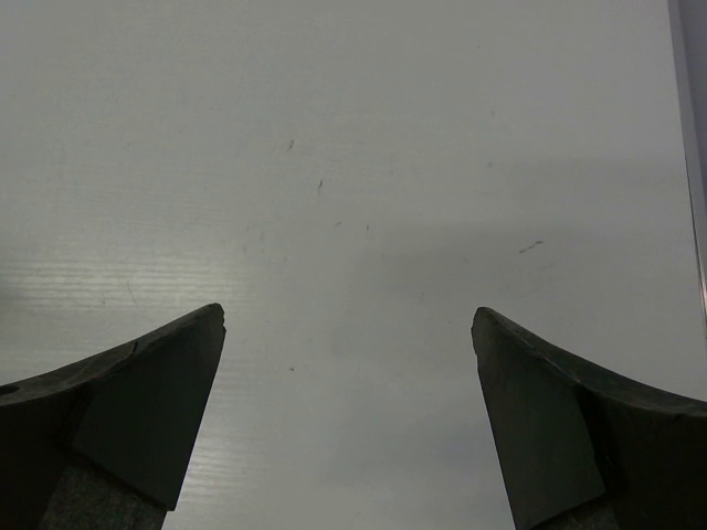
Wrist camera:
The camera sees the surface at <378, 120> at a depth of 31 cm.
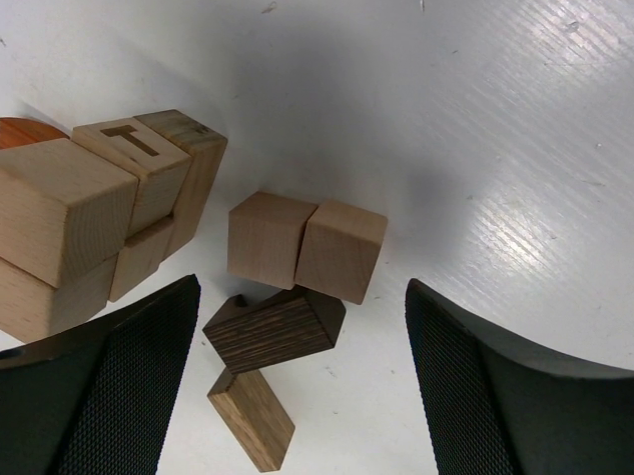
The camera sees the surface at <504, 249> at a depth of 17 cm.
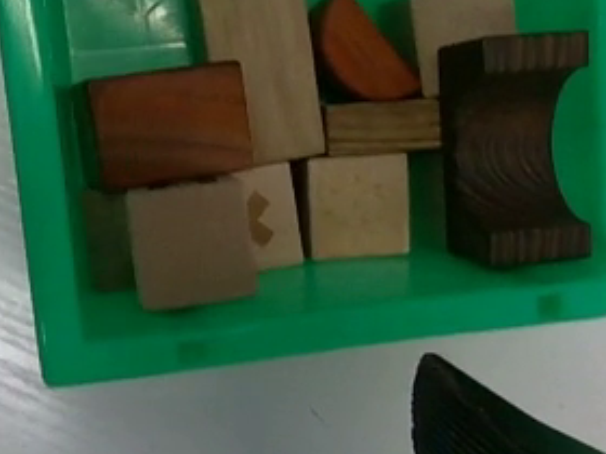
The camera sees the surface at <27, 210> at a depth of 19 cm.
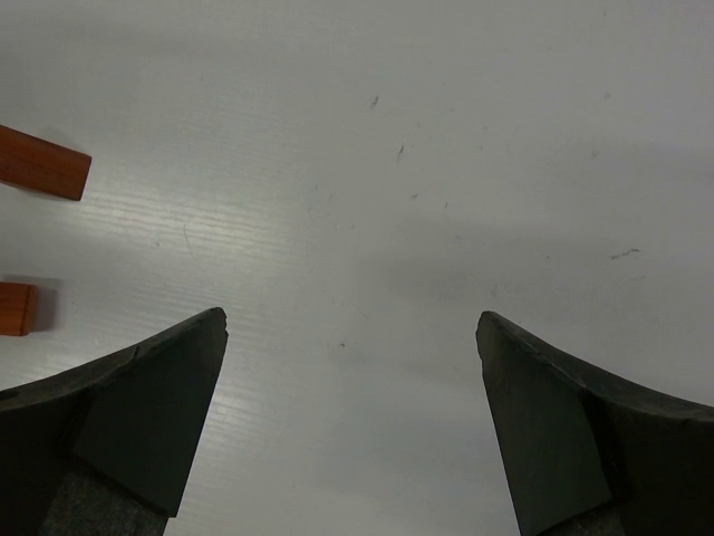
The camera sees the surface at <257, 125> at a depth of 27 cm.
